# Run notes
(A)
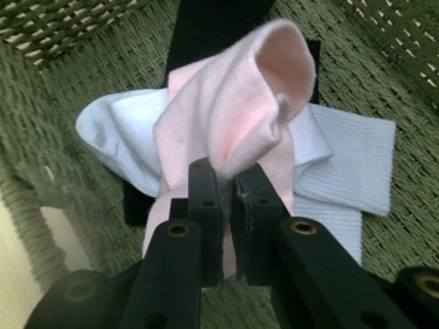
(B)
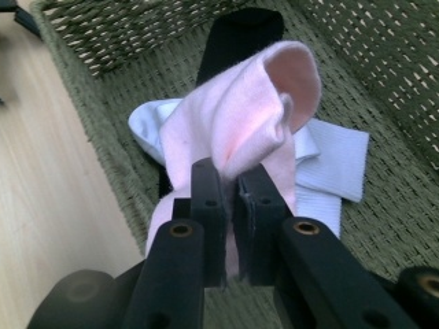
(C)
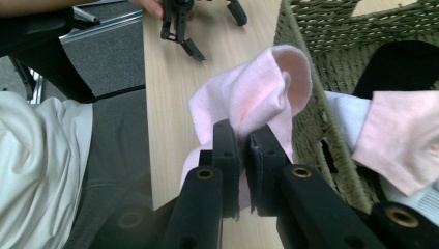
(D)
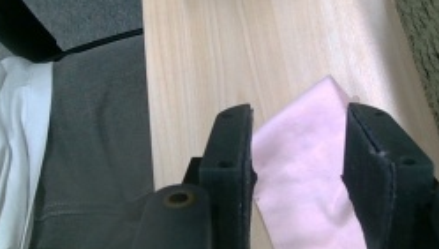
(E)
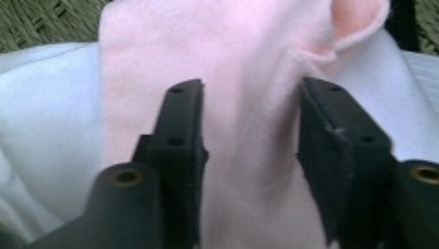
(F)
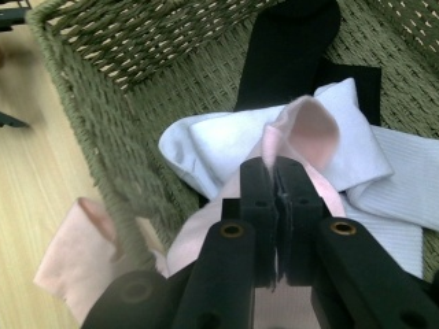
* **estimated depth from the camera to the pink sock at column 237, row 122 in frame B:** 4 inches
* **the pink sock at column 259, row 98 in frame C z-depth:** 4 inches
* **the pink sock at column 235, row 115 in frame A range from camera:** 4 inches
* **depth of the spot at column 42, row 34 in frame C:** 15 inches
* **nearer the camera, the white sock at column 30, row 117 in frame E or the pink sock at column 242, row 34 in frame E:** the pink sock
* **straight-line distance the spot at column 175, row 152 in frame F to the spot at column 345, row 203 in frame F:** 5 inches
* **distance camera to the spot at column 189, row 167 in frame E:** 3 inches
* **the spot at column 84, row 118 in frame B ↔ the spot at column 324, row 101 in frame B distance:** 9 inches
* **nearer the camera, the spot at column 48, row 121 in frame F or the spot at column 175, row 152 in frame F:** the spot at column 175, row 152 in frame F
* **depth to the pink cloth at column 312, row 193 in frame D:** 10 inches
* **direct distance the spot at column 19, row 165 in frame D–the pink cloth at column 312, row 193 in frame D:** 10 inches
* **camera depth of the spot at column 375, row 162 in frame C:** 9 inches
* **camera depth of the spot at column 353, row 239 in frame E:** 3 inches
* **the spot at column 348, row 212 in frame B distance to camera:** 11 inches
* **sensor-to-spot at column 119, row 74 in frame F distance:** 11 inches
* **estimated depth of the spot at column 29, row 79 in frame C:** 47 inches
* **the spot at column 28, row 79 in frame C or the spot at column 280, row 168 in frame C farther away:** the spot at column 28, row 79 in frame C
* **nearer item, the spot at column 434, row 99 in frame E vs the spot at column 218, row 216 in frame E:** the spot at column 218, row 216 in frame E
